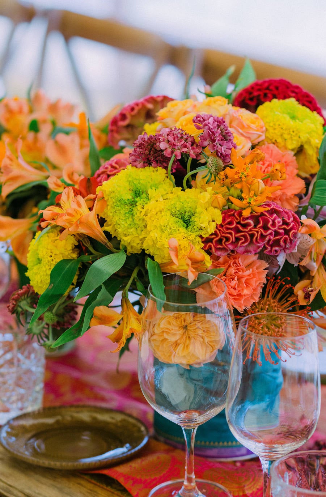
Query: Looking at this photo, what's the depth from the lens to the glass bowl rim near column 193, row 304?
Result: approximately 73 centimetres
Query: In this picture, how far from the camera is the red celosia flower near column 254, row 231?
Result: approximately 77 centimetres
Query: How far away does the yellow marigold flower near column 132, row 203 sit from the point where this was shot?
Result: approximately 78 centimetres
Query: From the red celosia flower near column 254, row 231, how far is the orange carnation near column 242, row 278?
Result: approximately 5 centimetres
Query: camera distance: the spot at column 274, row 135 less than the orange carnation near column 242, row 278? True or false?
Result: false
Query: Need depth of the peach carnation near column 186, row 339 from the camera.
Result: approximately 74 centimetres
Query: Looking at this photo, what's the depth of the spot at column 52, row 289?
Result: approximately 81 centimetres
